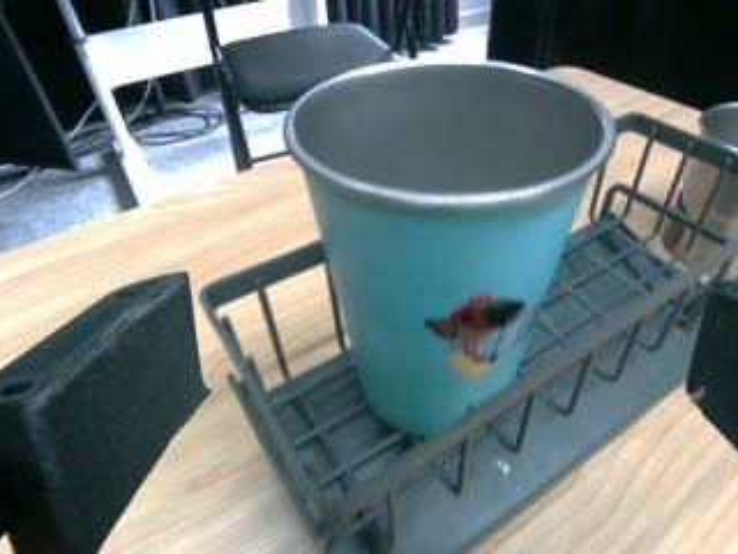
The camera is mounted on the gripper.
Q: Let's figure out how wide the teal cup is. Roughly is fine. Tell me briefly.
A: The teal cup is approximately 7 cm in width.
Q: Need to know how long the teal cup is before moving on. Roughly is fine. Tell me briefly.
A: From one end to the other, the teal cup is roughly 10 cm.
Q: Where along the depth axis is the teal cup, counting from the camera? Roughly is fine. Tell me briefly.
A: The z-distance from the camera to the teal cup is 18 cm.
